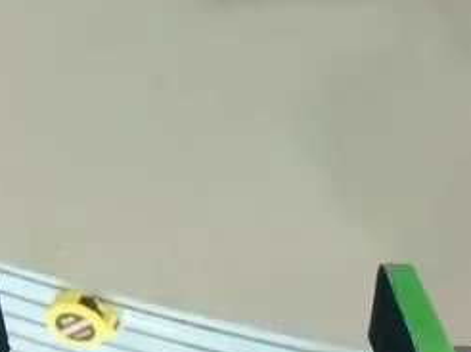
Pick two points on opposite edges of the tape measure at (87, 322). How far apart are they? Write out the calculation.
Physical span: about 6.4 cm
Endpoints: (52, 305), (114, 336)
Span in pixels = sqrt((114 - 52)^2 + (336 - 305)^2) = 69 px
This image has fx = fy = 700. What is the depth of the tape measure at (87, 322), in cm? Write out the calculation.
Distance = focal length * physical span / span in pixels = 700 * 6.4 / 69 = 64.9 cm
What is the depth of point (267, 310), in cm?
39.3
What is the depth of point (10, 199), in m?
0.394
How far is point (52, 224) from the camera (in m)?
0.396
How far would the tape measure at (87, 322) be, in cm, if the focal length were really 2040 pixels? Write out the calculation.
Distance = focal length * physical span / span in pixels = 2040 * 6.4 / 69 = 189.2 cm
